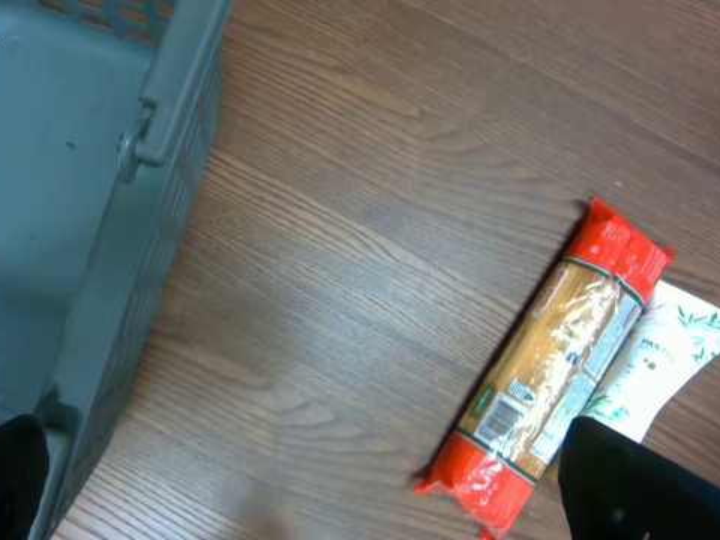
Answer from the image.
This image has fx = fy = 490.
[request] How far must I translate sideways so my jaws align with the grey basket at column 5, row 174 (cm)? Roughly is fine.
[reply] left 25 centimeters
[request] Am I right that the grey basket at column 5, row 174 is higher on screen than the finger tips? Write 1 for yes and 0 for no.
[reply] 1
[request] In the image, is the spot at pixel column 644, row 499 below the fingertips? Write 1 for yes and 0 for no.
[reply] 1
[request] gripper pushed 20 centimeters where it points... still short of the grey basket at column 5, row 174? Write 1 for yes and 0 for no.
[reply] 1
